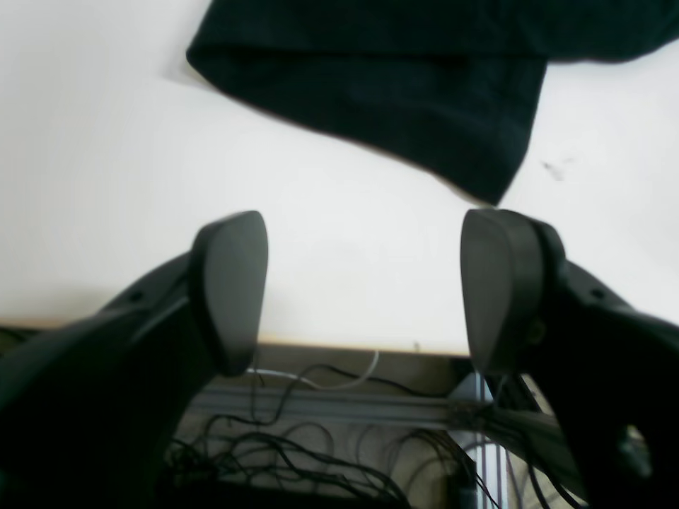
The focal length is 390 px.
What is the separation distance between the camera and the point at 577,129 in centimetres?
21.2

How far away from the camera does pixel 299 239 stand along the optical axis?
0.671 ft

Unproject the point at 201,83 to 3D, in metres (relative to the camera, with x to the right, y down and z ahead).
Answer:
(-0.083, -0.104, 0.243)

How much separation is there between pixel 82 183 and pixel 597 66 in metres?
0.315

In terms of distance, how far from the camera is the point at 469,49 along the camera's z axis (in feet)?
0.718

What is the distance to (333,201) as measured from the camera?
0.207 metres

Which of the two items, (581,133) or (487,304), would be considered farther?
(581,133)

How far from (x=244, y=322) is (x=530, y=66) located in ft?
0.726

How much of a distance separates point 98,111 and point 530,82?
26.0cm

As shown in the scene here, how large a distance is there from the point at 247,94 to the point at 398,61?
9.1 centimetres

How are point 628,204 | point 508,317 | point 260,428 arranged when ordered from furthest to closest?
1. point 260,428
2. point 628,204
3. point 508,317

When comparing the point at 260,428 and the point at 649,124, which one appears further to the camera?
the point at 260,428

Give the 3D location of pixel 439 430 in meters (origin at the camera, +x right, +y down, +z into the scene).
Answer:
(0.221, 0.388, 0.822)

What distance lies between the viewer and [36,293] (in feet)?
0.718

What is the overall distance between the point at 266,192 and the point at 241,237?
12.3cm

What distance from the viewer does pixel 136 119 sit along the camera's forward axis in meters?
0.242

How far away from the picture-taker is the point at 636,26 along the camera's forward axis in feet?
0.691

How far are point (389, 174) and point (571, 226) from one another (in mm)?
103

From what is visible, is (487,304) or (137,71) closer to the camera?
(487,304)

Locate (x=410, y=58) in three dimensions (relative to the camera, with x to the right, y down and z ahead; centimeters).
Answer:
(4.2, -11.6, 22.5)

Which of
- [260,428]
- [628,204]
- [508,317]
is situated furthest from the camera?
[260,428]

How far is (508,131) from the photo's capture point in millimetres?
205

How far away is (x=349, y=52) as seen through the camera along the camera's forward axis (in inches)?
8.91
